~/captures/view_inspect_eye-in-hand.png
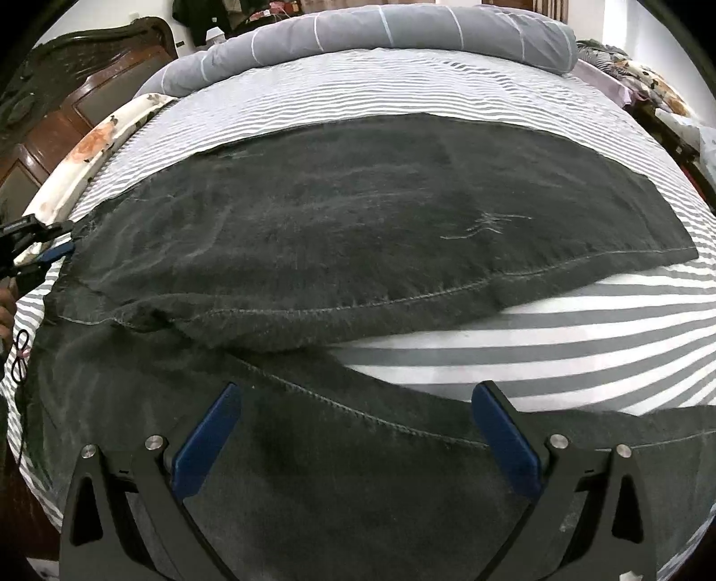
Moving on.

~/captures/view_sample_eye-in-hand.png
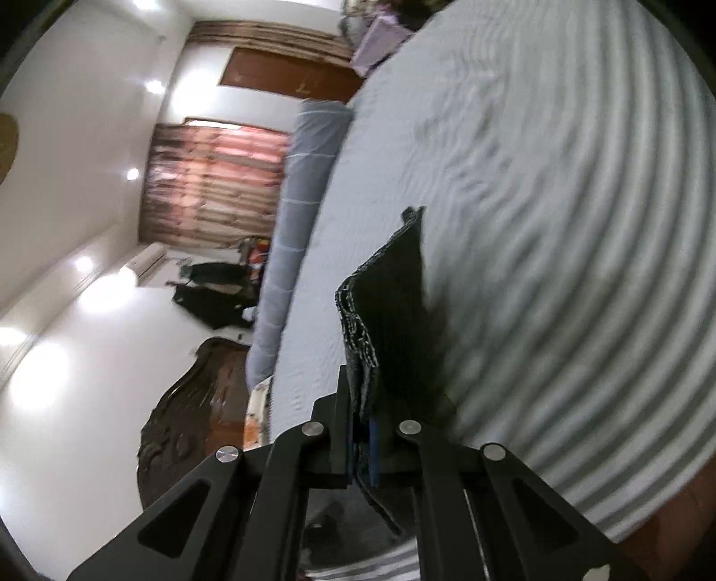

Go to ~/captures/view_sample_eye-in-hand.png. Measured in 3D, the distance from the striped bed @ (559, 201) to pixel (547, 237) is 20 mm.
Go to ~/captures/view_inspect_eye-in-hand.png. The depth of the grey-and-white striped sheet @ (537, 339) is 124 mm.
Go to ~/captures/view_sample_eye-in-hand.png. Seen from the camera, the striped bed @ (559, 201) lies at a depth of 102 mm.
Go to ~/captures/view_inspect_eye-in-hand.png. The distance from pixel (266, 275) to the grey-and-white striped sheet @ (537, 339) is 159 mm.
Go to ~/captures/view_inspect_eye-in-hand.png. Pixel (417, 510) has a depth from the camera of 97 mm.
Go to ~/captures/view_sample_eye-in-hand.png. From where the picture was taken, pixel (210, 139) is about 2731 mm away.
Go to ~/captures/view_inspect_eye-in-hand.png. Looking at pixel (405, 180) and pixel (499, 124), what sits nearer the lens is pixel (405, 180).
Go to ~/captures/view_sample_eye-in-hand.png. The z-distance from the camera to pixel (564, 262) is 97 mm.
